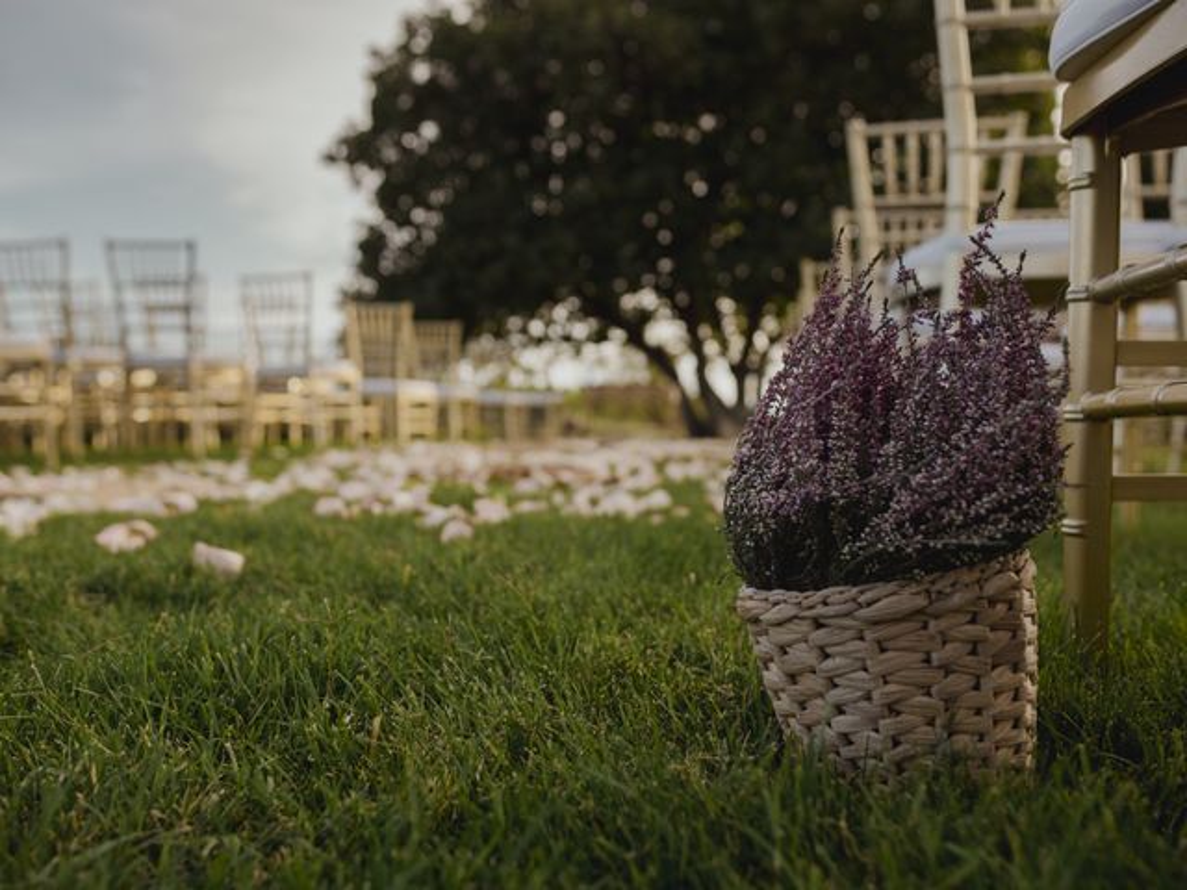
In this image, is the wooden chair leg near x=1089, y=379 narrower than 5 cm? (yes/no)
Yes

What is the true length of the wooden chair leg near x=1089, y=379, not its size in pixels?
Approx. 37.8 cm

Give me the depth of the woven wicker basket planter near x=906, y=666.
Approx. 95.7 cm

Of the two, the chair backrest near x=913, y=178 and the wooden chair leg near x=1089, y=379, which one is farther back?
The chair backrest

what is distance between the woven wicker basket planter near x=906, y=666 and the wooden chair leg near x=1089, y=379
Approx. 30.8 cm

